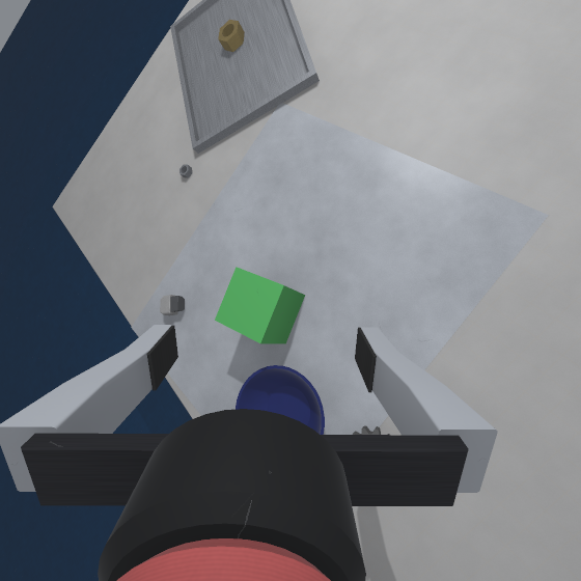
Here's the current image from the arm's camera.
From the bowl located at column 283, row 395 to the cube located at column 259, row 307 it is 10.3cm.
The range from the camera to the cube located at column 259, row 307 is 27.4cm.
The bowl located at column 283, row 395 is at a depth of 30.6cm.
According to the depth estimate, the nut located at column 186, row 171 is 41.5cm from the camera.
